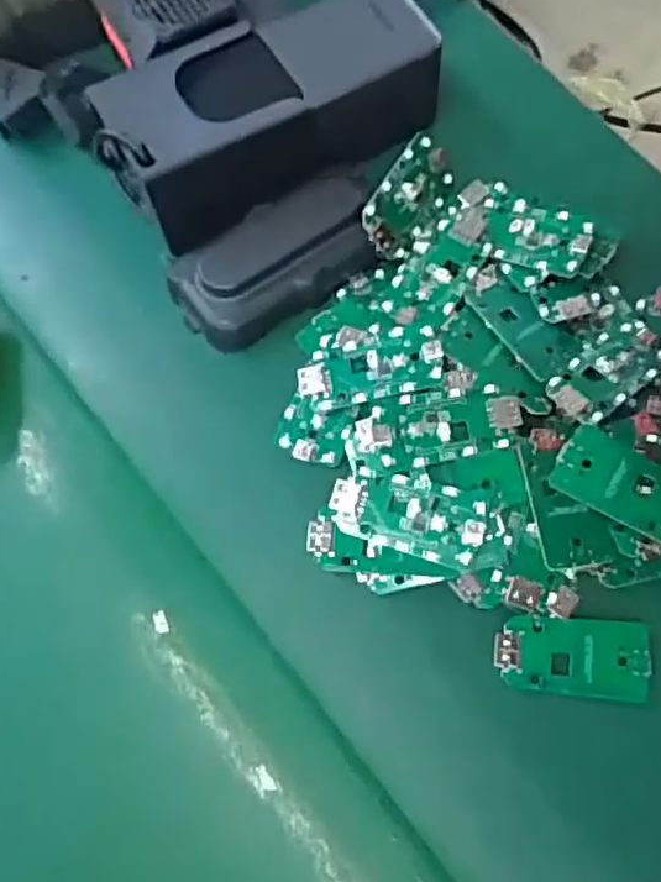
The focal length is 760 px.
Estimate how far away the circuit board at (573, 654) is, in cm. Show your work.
Edge pixels: (493, 652), (652, 664)
True size ≈ 6.6 cm
Size in the image = √((652 - 493)² + (664 - 652)²) = 159 px
Depth = focal length · true size / size in the image = 760 · 6.6 / 159 = 31.5 cm
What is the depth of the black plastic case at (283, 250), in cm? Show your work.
Edge pixels: (176, 306), (370, 190)
True size ≈ 10.4 cm
Size in the image = √((370 - 176)² + (306 - 190)²) = 226 px
Depth = focal length · true size / size in the image = 760 · 10.4 / 226 = 35.0 cm
